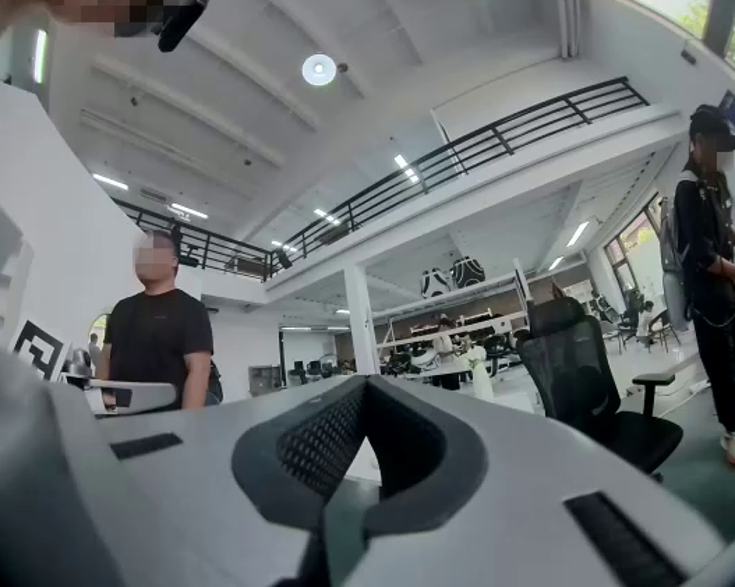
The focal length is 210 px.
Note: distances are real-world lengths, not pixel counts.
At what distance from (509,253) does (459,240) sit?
1827 mm

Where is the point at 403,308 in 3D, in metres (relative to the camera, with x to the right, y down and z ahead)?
(0.460, 0.199, 2.647)

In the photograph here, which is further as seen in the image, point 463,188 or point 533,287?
point 533,287

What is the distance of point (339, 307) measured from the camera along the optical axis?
6064mm

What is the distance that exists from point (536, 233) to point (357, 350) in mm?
3673

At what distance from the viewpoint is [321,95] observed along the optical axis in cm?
346.2

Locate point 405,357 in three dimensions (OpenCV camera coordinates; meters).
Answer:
(0.479, 0.829, 2.639)

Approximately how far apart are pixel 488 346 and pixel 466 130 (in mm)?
3172

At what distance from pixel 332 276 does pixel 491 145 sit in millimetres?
3073

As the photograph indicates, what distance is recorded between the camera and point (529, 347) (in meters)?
0.943

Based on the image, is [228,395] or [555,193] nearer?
[555,193]

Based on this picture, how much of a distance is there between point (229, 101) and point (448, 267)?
6261 millimetres

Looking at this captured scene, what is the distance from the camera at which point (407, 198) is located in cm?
294.0

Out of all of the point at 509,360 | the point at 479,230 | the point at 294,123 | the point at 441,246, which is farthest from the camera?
the point at 294,123

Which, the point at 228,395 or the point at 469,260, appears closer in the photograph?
the point at 469,260

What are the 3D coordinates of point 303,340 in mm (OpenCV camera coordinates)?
(-2297, 1725, 7358)

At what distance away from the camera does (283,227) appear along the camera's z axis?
24.885 ft

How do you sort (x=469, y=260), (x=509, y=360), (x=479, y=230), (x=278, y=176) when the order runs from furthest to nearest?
(x=278, y=176), (x=479, y=230), (x=469, y=260), (x=509, y=360)

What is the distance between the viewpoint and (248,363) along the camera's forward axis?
15.412ft

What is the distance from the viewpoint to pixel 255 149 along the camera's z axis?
422.6 centimetres

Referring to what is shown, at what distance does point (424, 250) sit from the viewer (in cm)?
344.9

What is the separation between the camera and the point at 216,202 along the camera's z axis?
5811 millimetres

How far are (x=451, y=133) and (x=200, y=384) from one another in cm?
409.2
